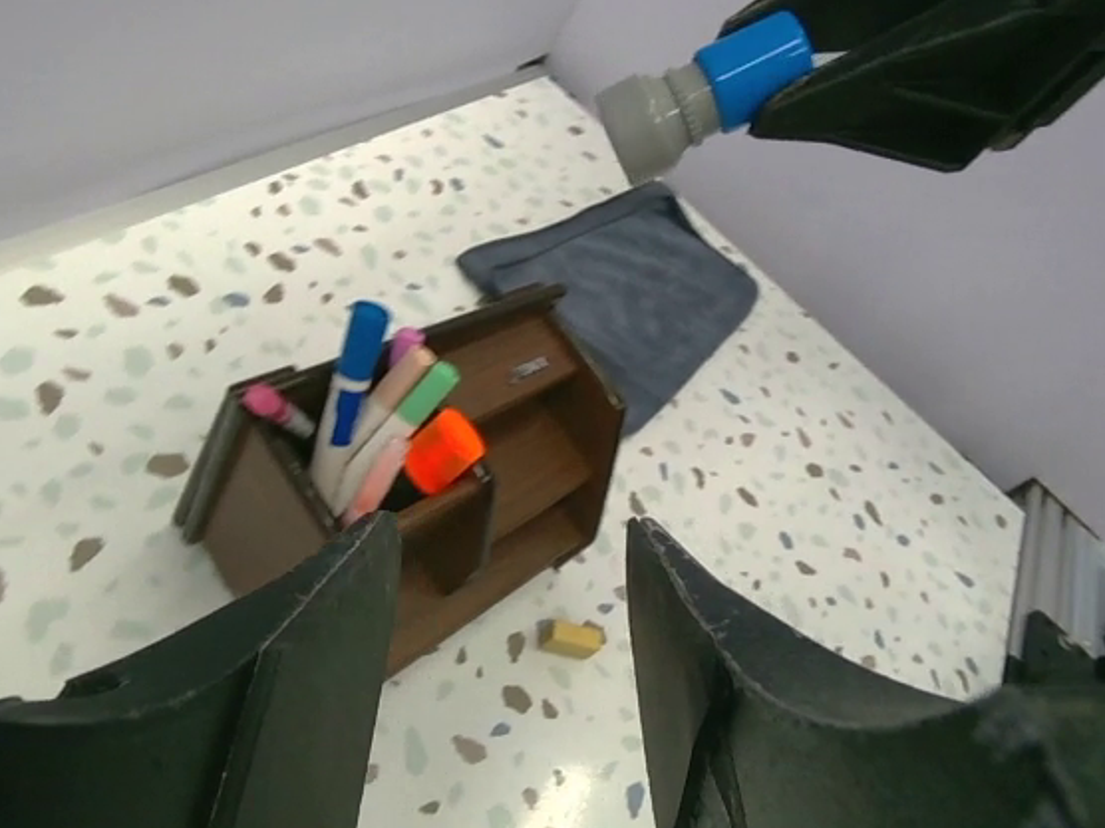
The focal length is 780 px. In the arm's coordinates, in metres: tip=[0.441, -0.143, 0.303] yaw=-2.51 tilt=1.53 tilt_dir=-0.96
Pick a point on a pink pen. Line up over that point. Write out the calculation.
Pink pen: pixel (374, 487)
Spot straight below the gripper: (262, 817)
Offset right in the image ≈ -0.003 m
Offset up in the image ≈ 0.085 m
Image right, in the arm's axes = (cos(yaw), sin(yaw)) = (cos(-2.51), sin(-2.51)) = (-0.807, -0.590)
Image up, in the arm's axes = (-sin(yaw), cos(yaw)) = (0.590, -0.807)
Move = offset right · image right + offset up · image up = -0.003 · (-0.807, -0.590) + 0.085 · (0.590, -0.807) = (0.053, -0.067) m
New position = tip + move = (0.441, -0.143) + (0.053, -0.067) = (0.494, -0.210) m
Length of the move = √(0.053² + (-0.067)²) = 0.085 m
Lined up before moving (within 0.02 m)? 0.085 ≥ 0.02, so no
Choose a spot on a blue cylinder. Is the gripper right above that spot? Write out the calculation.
Blue cylinder: pixel (764, 58)
Spot straight below the gripper: (262, 817)
Offset right in the image ≈ 0.059 m
Offset up in the image ≈ 0.153 m
Image right, in the arm's axes = (cos(yaw), sin(yaw)) = (cos(-2.51), sin(-2.51)) = (-0.807, -0.590)
Image up, in the arm's axes = (-sin(yaw), cos(yaw)) = (0.590, -0.807)
Move = offset right · image right + offset up · image up = 0.059 · (-0.807, -0.590) + 0.153 · (0.590, -0.807) = (0.043, -0.158) m
New position = tip + move = (0.441, -0.143) + (0.043, -0.158) = (0.484, -0.301) m
Length of the move = √(0.043² + (-0.158)²) = 0.164 m
Lined up (within 0.02 m)? 0.164 ≥ 0.02, so no
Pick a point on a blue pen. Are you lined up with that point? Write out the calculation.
Blue pen: pixel (366, 332)
Spot straight below the gripper: (262, 817)
Offset right in the image ≈ -0.019 m (measured in the arm's xy plane; from this camera angle, the point appears right of the landing spot)
Offset up in the image ≈ 0.143 m
Image right, in the arm's axes = (cos(yaw), sin(yaw)) = (cos(-2.51), sin(-2.51)) = (-0.807, -0.590)
Image up, in the arm's axes = (-sin(yaw), cos(yaw)) = (0.590, -0.807)
Move = offset right · image right + offset up · image up = -0.019 · (-0.807, -0.590) + 0.143 · (0.590, -0.807) = (0.100, -0.104) m
New position = tip + move = (0.441, -0.143) + (0.100, -0.104) = (0.541, -0.247) m
Length of the move = √(0.100² + (-0.104)²) = 0.144 m
Lined up (within 0.02 m)? 0.144 ≥ 0.02, so no
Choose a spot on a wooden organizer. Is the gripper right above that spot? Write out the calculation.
Wooden organizer: pixel (515, 517)
Spot straight below the gripper: (262, 817)
Offset right in the image ≈ 0.085 m
Offset up in the image ≈ 0.133 m
Image right, in the arm's axes = (cos(yaw), sin(yaw)) = (cos(-2.51), sin(-2.51)) = (-0.807, -0.590)
Image up, in the arm's axes = (-sin(yaw), cos(yaw)) = (0.590, -0.807)
Move = offset right · image right + offset up · image up = 0.085 · (-0.807, -0.590) + 0.133 · (0.590, -0.807) = (0.010, -0.157) m
New position = tip + move = (0.441, -0.143) + (0.010, -0.157) = (0.451, -0.300) m
Length of the move = √(0.010² + (-0.157)²) = 0.157 m
Lined up (within 0.02 m)? 0.157 ≥ 0.02, so no
